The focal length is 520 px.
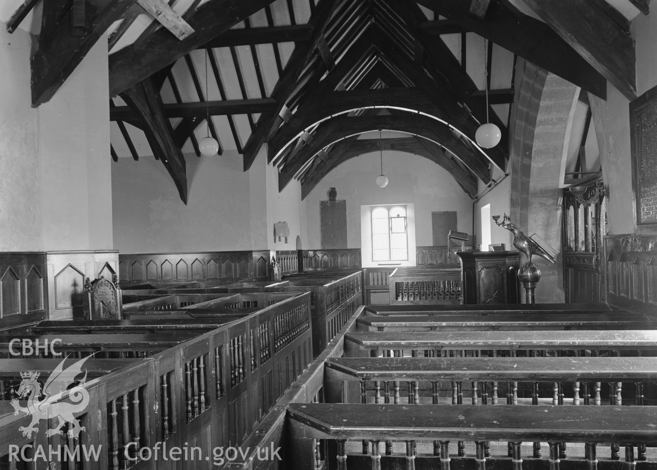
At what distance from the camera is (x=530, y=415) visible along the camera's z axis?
144 centimetres

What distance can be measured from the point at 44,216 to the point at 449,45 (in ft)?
21.1

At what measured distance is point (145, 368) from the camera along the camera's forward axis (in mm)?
2340

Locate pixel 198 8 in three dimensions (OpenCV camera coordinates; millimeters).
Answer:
(-1679, -2946, 6789)

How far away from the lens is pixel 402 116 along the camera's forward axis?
12.4 m

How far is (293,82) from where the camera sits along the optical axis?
8984 millimetres

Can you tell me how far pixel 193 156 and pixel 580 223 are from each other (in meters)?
7.56

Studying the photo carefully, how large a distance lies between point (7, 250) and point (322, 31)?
5701 millimetres

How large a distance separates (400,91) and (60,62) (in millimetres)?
6967

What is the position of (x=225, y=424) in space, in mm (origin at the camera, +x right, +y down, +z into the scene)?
(-662, 1216, 3359)

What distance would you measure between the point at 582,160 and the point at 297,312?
240 inches

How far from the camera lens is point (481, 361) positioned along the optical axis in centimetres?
214

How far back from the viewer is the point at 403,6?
7.62 m

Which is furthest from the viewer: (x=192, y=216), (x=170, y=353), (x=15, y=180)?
(x=192, y=216)

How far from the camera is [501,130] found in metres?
8.81

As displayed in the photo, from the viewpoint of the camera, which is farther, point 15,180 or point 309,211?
point 309,211

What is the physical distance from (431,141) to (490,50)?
6676mm

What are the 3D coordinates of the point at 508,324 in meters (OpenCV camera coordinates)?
(1.13, 0.56, 3.29)

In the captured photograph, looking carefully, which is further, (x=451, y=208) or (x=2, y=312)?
(x=451, y=208)

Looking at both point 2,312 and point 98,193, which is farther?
point 98,193

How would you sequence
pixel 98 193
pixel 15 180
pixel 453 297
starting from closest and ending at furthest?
pixel 15 180, pixel 98 193, pixel 453 297

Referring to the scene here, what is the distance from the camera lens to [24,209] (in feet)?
14.7

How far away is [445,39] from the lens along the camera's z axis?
828 centimetres
